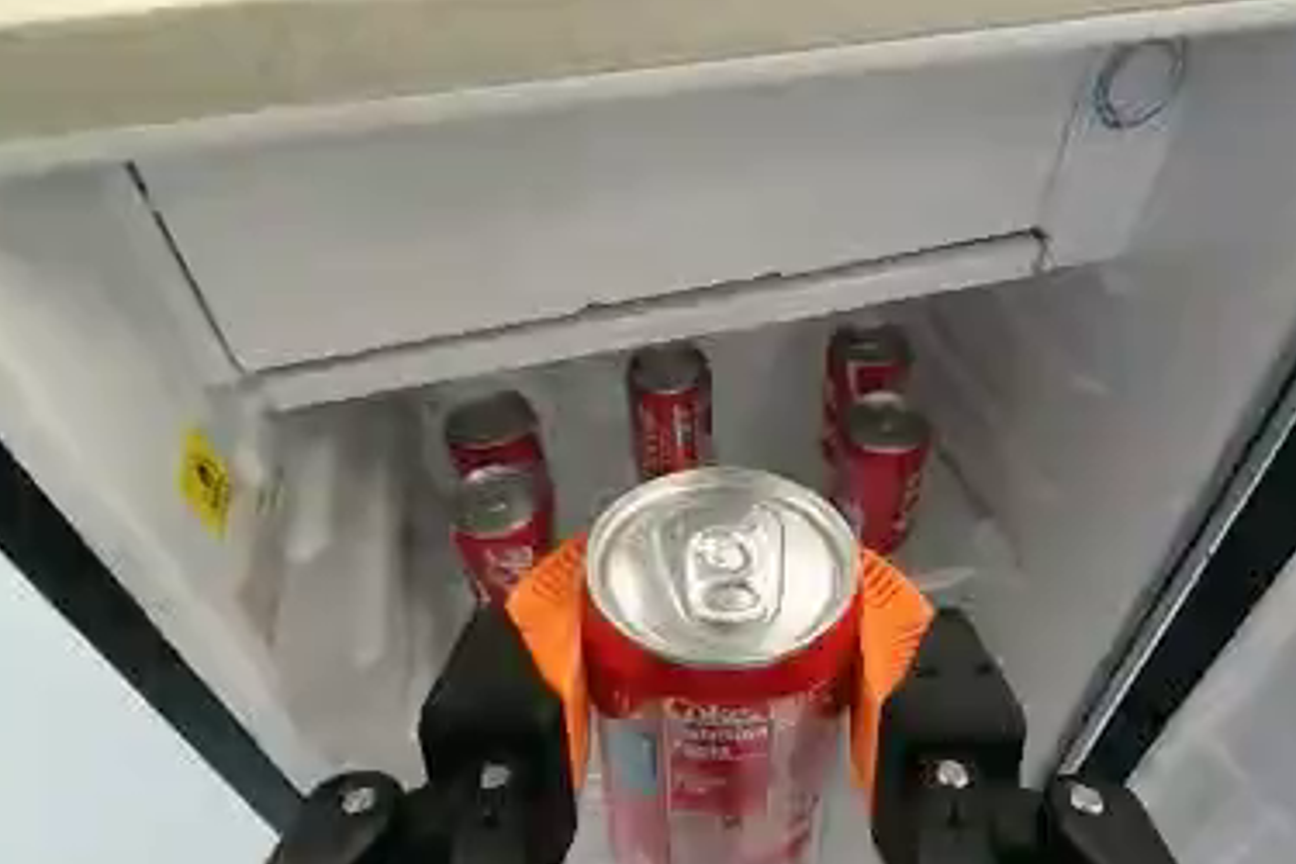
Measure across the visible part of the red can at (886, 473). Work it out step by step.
True size ≈ 5.2 cm
Edge pixels: (837, 469), (923, 476)
Size in the image = √((923 - 837)² + (476 - 469)²) = 86 px
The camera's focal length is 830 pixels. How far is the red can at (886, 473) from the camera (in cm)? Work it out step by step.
Depth = focal length × true size / size in the image = 830 × 5.2 / 86 = 50.2 cm
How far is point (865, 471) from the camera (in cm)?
50.2
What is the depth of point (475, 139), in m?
0.267
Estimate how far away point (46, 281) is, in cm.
21.9
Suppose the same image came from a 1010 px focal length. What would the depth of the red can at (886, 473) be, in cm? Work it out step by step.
Depth = focal length × true size / size in the image = 1010 × 5.2 / 86 = 61.1 cm
